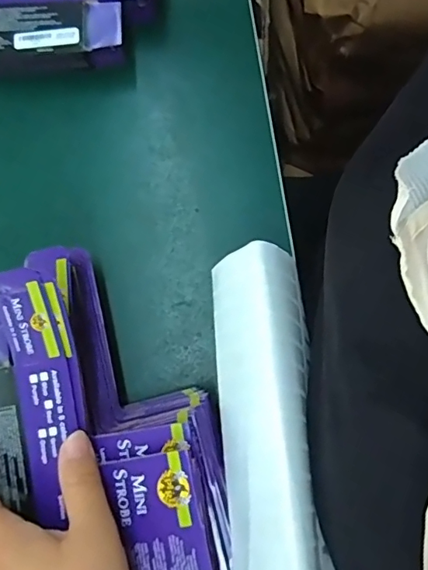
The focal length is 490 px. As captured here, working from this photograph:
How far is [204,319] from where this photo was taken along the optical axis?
39.0 centimetres

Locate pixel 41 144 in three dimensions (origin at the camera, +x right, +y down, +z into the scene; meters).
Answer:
(-0.145, -0.119, 0.403)

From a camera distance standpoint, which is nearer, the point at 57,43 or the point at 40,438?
the point at 40,438

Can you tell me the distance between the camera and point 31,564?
0.819 ft

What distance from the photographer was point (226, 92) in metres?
0.41

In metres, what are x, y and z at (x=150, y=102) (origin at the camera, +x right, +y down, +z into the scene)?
(-0.055, -0.158, 0.408)

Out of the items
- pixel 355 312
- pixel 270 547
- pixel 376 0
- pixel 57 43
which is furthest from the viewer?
pixel 376 0

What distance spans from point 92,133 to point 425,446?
330mm

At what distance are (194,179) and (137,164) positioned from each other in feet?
0.16

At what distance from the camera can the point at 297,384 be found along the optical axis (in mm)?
319

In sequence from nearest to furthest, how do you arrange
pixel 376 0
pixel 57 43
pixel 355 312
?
pixel 355 312
pixel 57 43
pixel 376 0

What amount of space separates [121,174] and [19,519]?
0.25 metres

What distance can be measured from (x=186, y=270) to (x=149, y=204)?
0.06m

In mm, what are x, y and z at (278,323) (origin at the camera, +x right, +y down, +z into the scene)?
(42, 23, 328)

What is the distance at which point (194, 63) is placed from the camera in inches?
16.15

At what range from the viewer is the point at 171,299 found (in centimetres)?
39.4

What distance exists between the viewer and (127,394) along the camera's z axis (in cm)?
38.2

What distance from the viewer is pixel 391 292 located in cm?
25.1

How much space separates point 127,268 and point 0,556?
0.662 ft

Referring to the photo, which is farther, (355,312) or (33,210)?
(33,210)

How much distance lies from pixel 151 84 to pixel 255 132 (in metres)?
0.10

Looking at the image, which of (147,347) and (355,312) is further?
(147,347)

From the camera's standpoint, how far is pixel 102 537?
0.27 metres
